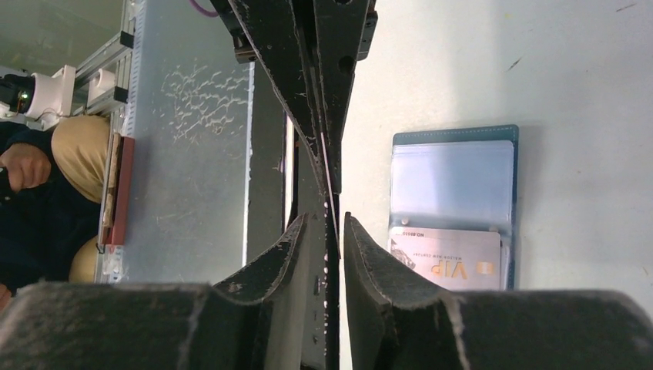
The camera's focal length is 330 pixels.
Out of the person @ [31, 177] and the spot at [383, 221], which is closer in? spot at [383, 221]
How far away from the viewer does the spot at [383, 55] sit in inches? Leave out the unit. 13.1
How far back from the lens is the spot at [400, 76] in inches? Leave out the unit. 12.6
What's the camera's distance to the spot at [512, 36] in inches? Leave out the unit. 10.4
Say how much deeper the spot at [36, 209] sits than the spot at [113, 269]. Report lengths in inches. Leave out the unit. 8.8
